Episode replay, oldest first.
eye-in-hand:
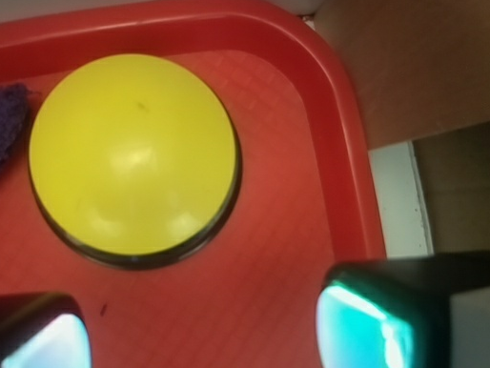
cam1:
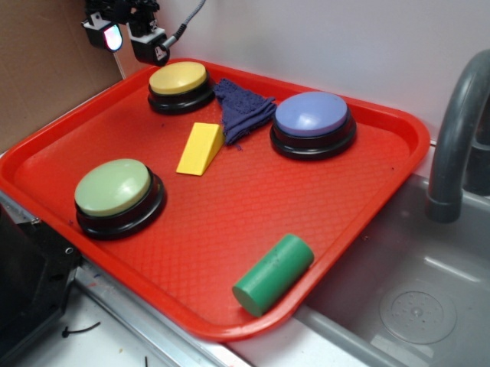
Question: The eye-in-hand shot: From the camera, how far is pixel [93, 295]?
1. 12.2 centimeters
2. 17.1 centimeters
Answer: 1

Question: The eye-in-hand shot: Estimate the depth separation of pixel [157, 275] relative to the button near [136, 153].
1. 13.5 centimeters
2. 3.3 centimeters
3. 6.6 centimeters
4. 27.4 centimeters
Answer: 2

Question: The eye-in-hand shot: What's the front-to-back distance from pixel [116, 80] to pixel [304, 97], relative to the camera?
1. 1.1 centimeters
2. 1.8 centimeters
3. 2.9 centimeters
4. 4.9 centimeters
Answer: 4

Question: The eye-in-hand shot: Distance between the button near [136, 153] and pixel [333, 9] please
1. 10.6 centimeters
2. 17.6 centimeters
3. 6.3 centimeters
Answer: 1

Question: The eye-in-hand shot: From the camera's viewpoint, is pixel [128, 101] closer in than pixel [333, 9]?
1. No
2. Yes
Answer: 2

